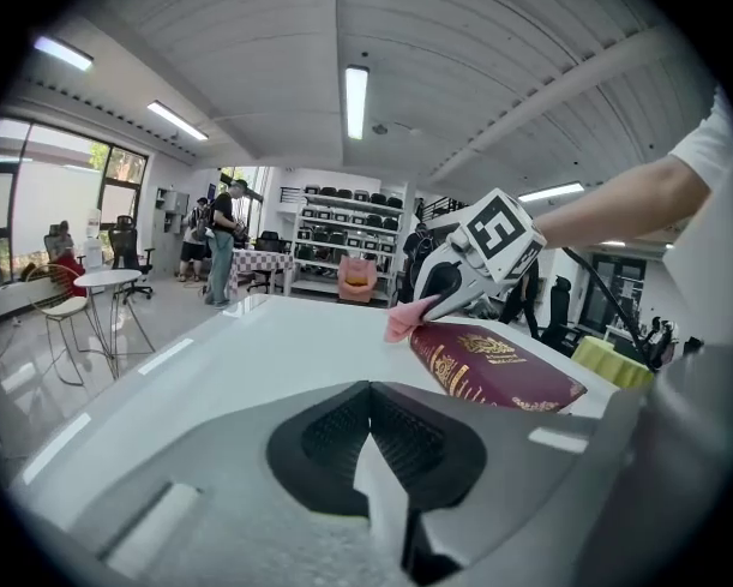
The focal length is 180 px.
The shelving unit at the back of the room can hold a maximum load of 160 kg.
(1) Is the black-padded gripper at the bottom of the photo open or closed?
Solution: Its black-padded fingers look closed, or nearly so, with their tips meeting.
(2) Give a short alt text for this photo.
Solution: Wrist-camera view of a white table in a workshop
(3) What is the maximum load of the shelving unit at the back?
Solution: 160 kg
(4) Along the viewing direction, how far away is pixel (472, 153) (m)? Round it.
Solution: approx. 2.1 meters
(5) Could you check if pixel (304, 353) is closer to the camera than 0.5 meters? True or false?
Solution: true
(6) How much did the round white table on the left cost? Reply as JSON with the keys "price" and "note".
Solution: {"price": null, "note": "The photo doesn't show what the table cost, so I can't tell."}
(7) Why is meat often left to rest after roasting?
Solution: Resting lets the juices settle back through the meat, so less runs out when it is carved.
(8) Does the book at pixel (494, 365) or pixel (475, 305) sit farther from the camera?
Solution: pixel (475, 305)
